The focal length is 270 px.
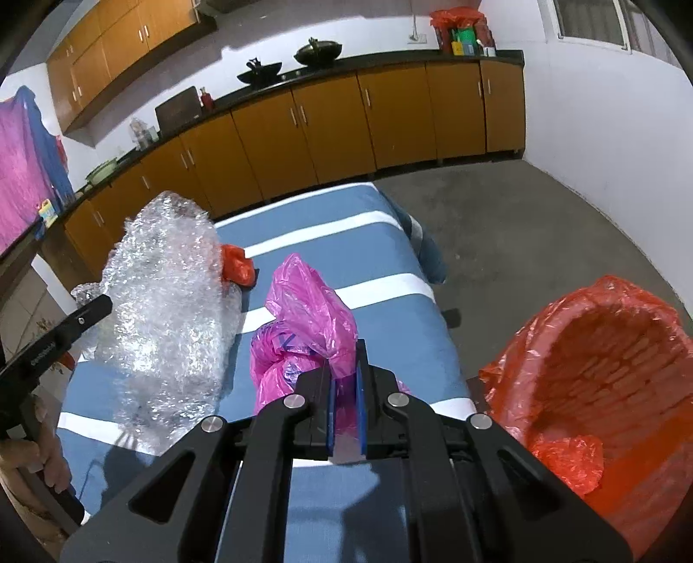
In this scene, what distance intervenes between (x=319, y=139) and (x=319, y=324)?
155.3 centimetres

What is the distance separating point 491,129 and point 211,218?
199.4cm

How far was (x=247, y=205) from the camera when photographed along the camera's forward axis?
1614 millimetres

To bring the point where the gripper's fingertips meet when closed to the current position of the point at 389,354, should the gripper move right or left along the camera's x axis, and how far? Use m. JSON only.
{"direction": "right", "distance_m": 0.030}

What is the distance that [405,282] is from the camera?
24.3 cm

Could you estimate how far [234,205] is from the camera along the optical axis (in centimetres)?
160.3

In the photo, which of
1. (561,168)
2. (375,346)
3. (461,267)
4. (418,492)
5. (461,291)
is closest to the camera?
(418,492)

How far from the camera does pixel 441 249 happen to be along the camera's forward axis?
1020 millimetres

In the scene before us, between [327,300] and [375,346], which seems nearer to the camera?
[327,300]

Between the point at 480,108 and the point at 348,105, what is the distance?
0.842 m

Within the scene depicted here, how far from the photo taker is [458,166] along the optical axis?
1569 millimetres

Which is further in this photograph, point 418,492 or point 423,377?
point 423,377

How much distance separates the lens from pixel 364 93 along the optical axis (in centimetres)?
122.7

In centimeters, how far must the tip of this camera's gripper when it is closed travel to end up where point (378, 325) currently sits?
8.7

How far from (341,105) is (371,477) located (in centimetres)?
159.0

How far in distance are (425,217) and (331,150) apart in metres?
0.706

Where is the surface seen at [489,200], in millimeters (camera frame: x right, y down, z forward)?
(740, -420, 1201)

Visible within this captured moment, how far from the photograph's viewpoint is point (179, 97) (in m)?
1.386

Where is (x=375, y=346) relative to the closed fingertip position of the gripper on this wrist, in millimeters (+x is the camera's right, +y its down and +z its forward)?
(21, 13, 71)

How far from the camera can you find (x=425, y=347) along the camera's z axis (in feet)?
0.623

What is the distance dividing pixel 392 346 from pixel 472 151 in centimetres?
178.0

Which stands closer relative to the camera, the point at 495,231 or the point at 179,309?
the point at 179,309

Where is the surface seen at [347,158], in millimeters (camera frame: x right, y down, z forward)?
(6, -742, 1495)

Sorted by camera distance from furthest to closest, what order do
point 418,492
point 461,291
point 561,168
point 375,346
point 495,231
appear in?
point 561,168, point 495,231, point 461,291, point 375,346, point 418,492

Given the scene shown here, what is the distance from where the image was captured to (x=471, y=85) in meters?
1.169

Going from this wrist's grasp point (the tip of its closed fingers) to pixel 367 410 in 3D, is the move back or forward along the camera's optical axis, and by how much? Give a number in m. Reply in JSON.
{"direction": "back", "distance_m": 0.058}

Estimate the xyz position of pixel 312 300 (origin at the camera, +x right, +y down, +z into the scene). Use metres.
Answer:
(-0.013, 0.007, 0.101)
